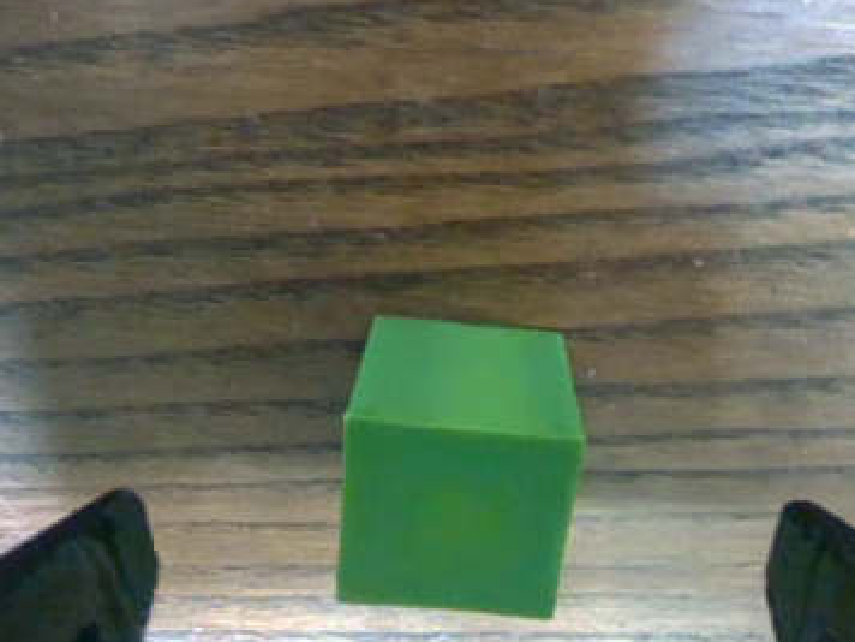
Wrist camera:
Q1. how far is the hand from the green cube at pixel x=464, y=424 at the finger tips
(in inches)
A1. 0.8 inches

